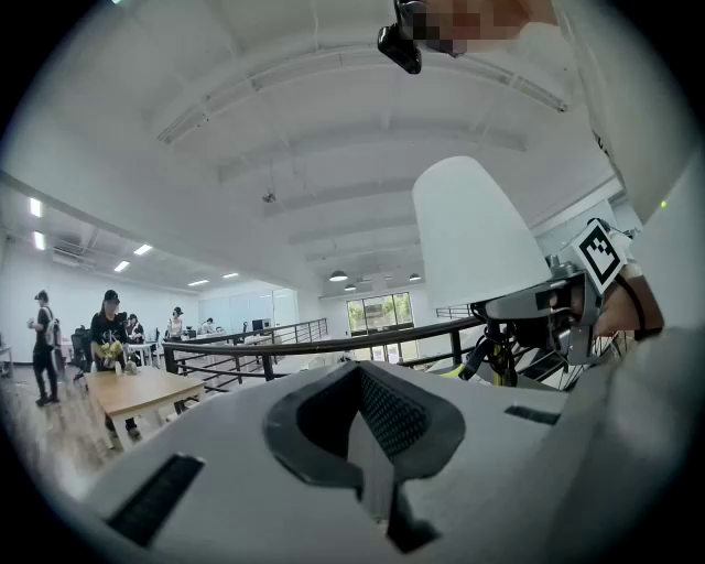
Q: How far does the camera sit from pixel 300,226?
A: 14.4 ft.
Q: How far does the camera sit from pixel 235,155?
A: 6.4 ft.
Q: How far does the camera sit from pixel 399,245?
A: 19.0 ft.
